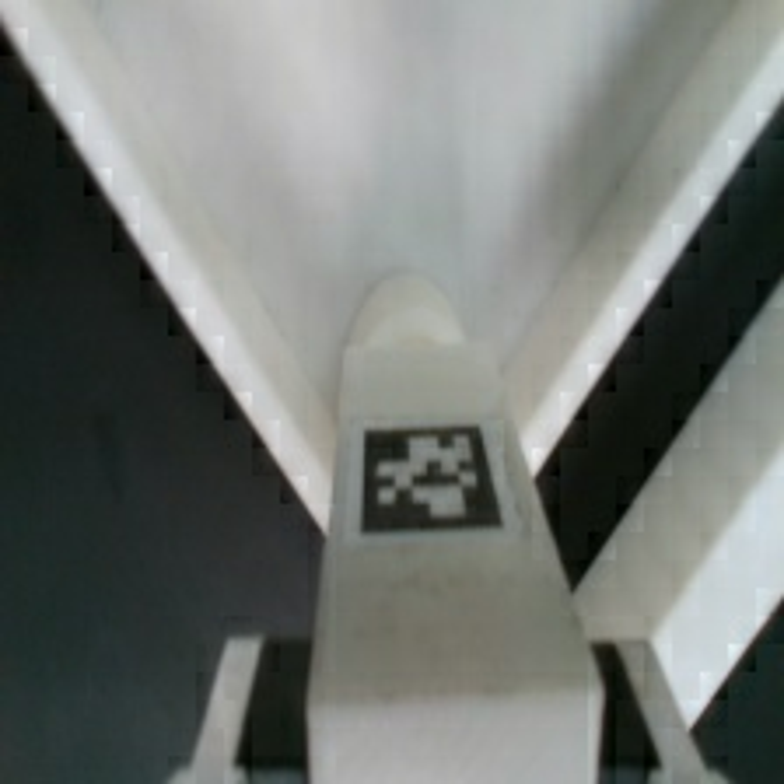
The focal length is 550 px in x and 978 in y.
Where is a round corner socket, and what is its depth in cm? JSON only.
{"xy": [404, 309], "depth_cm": 14.2}
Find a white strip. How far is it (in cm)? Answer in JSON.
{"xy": [736, 85], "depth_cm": 12.5}
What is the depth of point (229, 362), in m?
0.122
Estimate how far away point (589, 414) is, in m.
0.161
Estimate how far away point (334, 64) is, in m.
0.139
